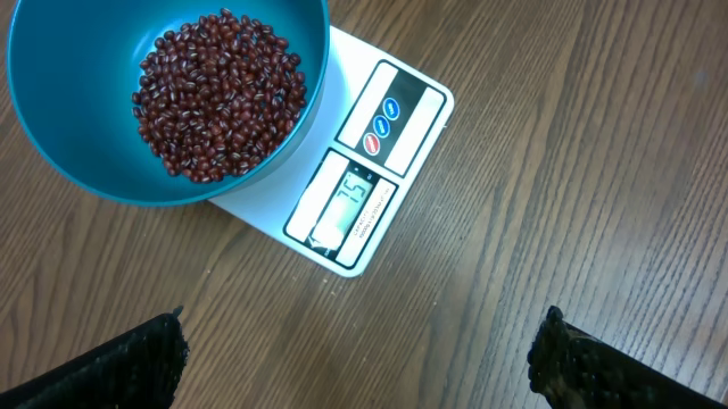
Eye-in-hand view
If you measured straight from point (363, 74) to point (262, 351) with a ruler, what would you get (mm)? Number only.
211

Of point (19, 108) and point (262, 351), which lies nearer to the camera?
point (19, 108)

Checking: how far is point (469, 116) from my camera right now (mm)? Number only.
275

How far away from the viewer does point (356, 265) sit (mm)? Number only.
254

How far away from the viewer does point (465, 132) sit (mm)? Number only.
274

